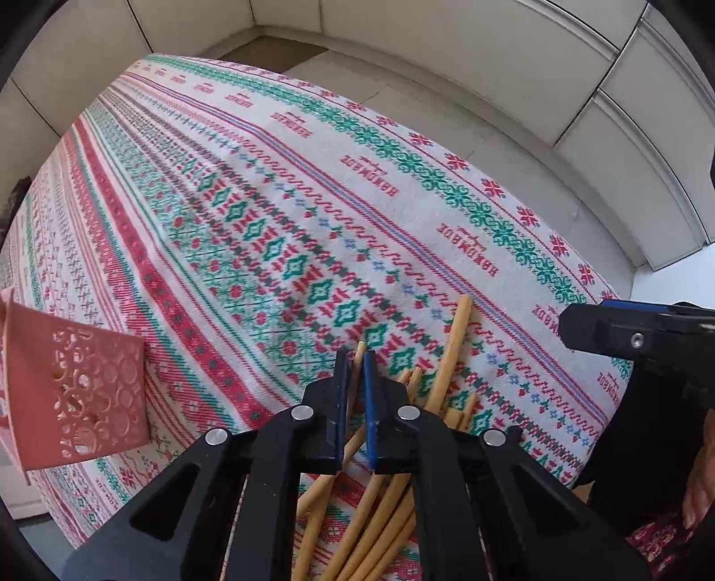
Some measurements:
Operator: am i right that the point at column 193, row 160 is further from camera than the point at column 550, row 397
(yes/no)
Robot: yes
Operator: Work out which of the point at column 323, row 119 and the point at column 568, row 421 is closer to the camera.
Robot: the point at column 568, row 421
Operator: Check: the point at column 494, row 235 nearer than 5 centimetres to camera? (yes/no)
Robot: no
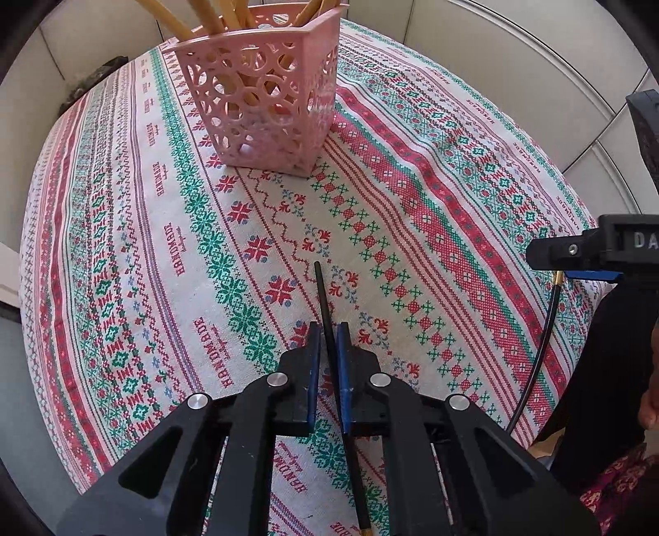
Operator: am i right that the point at column 145, row 391 is further from camera than the point at column 389, row 71
(yes/no)
Robot: no
Operator: Check: the point at column 226, row 379 nearer than 20 centimetres to camera? (yes/no)
Robot: yes
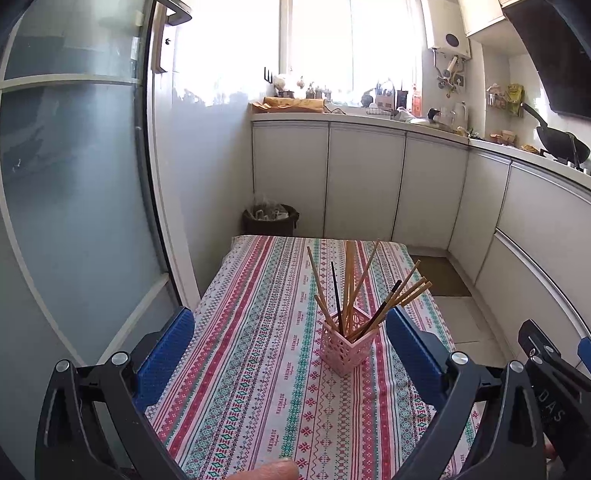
Operator: am i right that the point at column 417, row 220 is further from camera than the point at column 444, row 154
(yes/no)
Robot: yes
Operator: Check: the point at column 297, row 150 nearer than 200 centimetres to camera? (yes/no)
Robot: yes
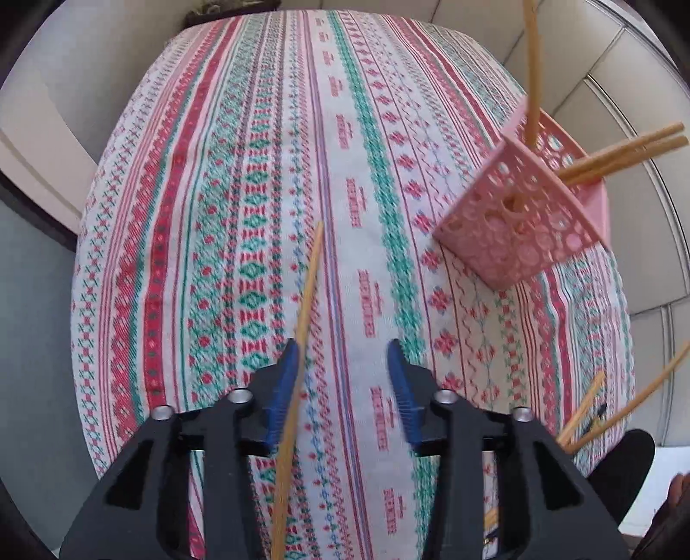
Operator: am i right that the point at column 345, row 435 is further from camera than the point at column 283, row 149
(yes/no)
Robot: no
Operator: Check: the point at column 433, row 265 nearer than 40 centimetres to camera? (yes/no)
Robot: yes
